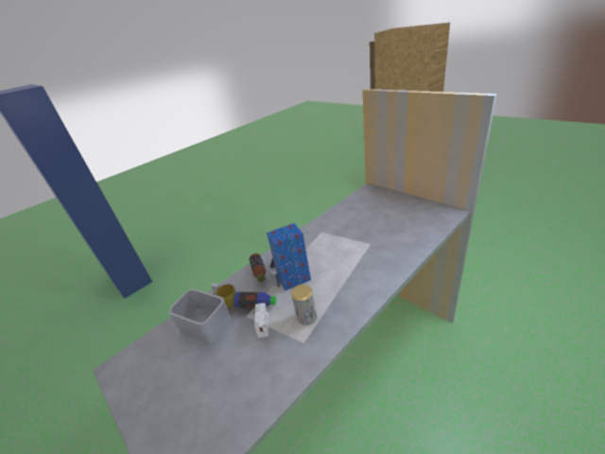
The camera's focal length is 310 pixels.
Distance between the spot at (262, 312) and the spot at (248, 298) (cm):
9.3cm
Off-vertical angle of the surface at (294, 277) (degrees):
0 degrees
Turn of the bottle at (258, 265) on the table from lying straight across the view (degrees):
72 degrees
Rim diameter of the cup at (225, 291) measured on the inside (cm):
6.4cm
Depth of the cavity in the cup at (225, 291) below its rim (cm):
5.3cm
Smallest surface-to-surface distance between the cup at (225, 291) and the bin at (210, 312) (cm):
1.8cm
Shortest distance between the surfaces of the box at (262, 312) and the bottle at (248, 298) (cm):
1.4cm
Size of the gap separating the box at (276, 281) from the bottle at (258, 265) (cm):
3.0cm
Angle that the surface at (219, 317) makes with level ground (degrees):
90 degrees
